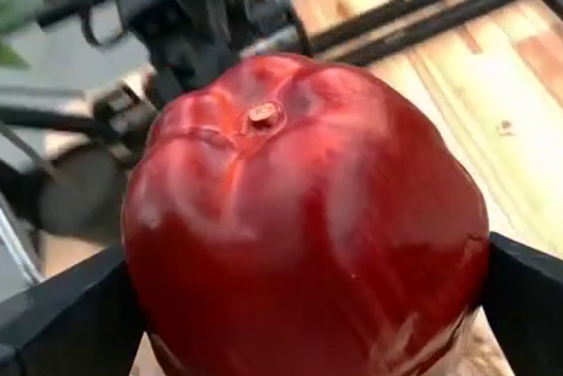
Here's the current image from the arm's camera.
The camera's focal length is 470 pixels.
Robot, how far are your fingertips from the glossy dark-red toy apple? 4 centimetres
